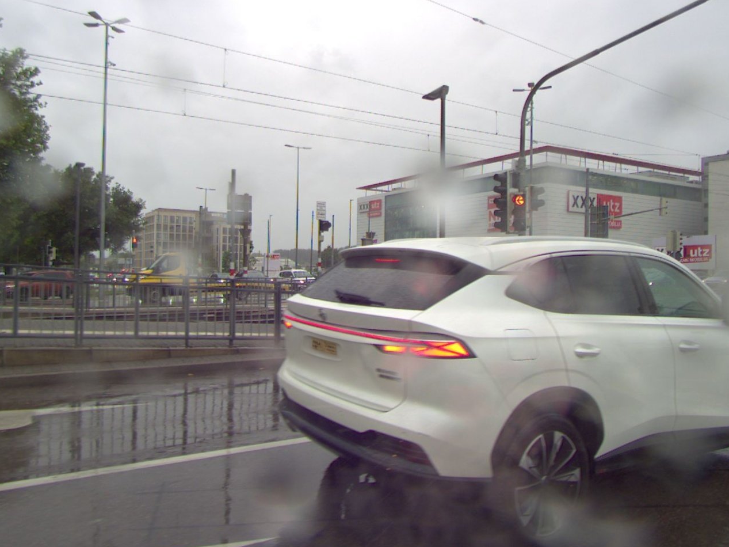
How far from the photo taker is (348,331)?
3.10m

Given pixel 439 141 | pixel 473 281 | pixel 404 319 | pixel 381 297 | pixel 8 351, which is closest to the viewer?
pixel 404 319

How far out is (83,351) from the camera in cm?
690

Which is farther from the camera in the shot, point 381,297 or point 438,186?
point 438,186

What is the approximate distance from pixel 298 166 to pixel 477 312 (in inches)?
726

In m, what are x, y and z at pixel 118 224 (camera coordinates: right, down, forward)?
(-21.92, -4.14, 48.80)

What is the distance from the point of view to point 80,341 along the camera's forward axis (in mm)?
7060

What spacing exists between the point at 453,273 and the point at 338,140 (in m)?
18.3

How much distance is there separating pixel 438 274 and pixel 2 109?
35569 millimetres

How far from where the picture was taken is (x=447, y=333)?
9.15 feet

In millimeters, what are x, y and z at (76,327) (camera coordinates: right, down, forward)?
(-3689, 676, 6988)

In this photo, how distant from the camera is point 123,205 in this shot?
5101 cm

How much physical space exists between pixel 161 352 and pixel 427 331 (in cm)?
562

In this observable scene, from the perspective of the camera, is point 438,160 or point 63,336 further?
point 438,160

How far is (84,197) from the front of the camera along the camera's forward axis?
157 ft

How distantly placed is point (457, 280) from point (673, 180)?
35510 millimetres

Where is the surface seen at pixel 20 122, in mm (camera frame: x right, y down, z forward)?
(-20153, -8504, 31420)

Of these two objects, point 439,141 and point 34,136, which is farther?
point 34,136

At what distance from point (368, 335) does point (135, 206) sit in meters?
53.2

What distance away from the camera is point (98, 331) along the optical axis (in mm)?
7189

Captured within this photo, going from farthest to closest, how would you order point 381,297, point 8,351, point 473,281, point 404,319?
point 8,351 → point 381,297 → point 473,281 → point 404,319

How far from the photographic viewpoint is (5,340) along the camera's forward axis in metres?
6.70

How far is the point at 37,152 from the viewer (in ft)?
103
